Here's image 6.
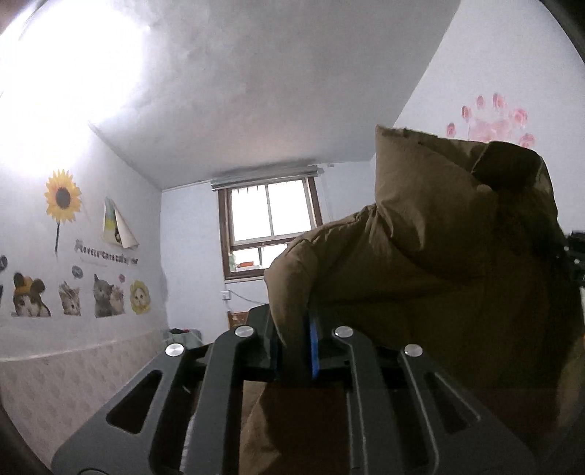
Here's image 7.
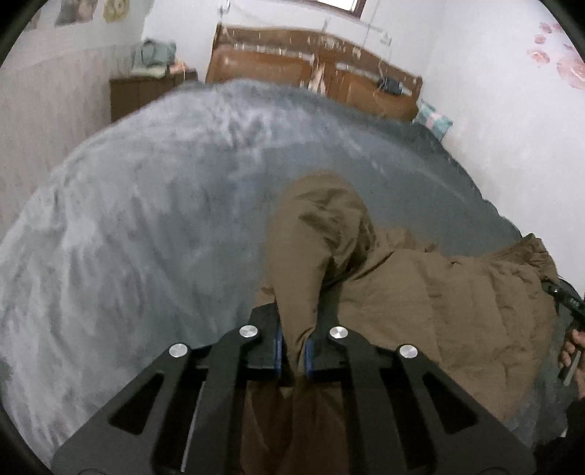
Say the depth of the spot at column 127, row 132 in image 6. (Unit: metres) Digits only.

1.27

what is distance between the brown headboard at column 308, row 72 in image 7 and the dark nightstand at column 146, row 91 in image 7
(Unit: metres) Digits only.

1.21

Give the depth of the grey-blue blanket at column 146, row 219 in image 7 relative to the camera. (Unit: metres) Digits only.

0.33

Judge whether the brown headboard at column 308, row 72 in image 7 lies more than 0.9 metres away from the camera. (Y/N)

Y.

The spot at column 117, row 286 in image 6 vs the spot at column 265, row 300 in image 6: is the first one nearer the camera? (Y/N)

Y.

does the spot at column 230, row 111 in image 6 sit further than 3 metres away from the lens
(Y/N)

N.

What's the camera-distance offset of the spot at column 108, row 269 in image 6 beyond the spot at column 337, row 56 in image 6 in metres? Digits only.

0.31

